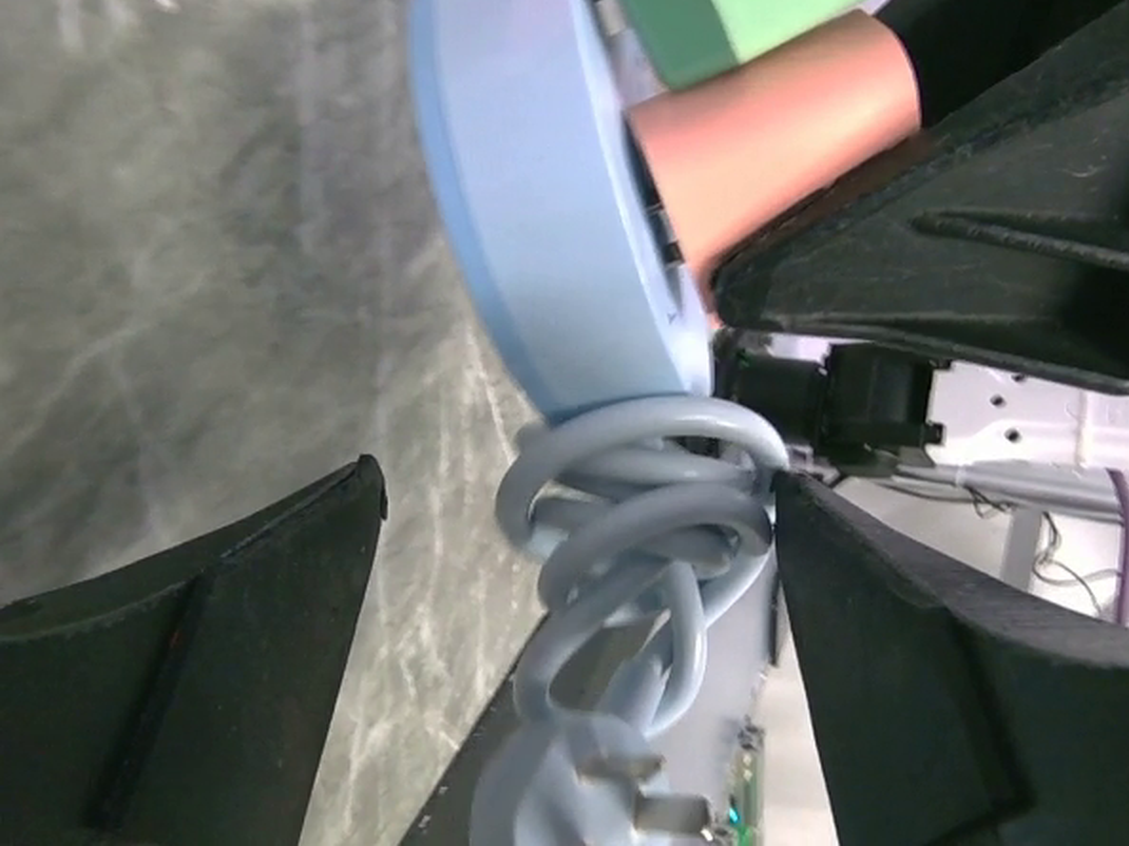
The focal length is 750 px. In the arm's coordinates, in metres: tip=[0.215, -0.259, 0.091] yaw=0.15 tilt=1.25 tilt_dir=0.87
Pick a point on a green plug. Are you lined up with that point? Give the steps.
Green plug: at (711, 0)
Spot straight below the gripper: (576, 482)
Offset right in the picture ≈ -0.014 m, ignoring height (the point only appears right of the landing spot because of the viewpoint)
Offset up in the picture ≈ 0.082 m
Picture right, in the arm's axes = (cos(yaw), sin(yaw)) = (cos(0.15), sin(0.15)) = (0.989, 0.149)
Picture up, in the arm's axes = (-sin(yaw), cos(yaw)) = (-0.149, 0.989)
Move = offset right * picture right + offset up * picture up = -0.014 * (0.989, 0.149) + 0.082 * (-0.149, 0.989) = (-0.026, 0.079) m
New position = tip + move = (0.215, -0.259) + (-0.026, 0.079) = (0.189, -0.180) m
Length of the move = sqrt((-0.026)^2 + 0.079^2) = 0.083 m
Lined up (within 0.02 m)? 0.083 >= 0.02, so no
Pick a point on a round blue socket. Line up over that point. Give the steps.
Round blue socket: at (597, 324)
Spot straight below the gripper: (576, 482)
Offset right in the picture ≈ -0.021 m, ignoring height (the point only appears right of the landing spot because of the viewpoint)
Offset up in the picture ≈ 0.035 m
Picture right, in the arm's axes = (cos(yaw), sin(yaw)) = (cos(0.15), sin(0.15)) = (0.989, 0.149)
Picture up, in the arm's axes = (-sin(yaw), cos(yaw)) = (-0.149, 0.989)
Move = offset right * picture right + offset up * picture up = -0.021 * (0.989, 0.149) + 0.035 * (-0.149, 0.989) = (-0.026, 0.031) m
New position = tip + move = (0.215, -0.259) + (-0.026, 0.031) = (0.189, -0.228) m
Length of the move = sqrt((-0.026)^2 + 0.031^2) = 0.040 m
Lined up before the move (within 0.02 m)? 0.040 >= 0.02, so no
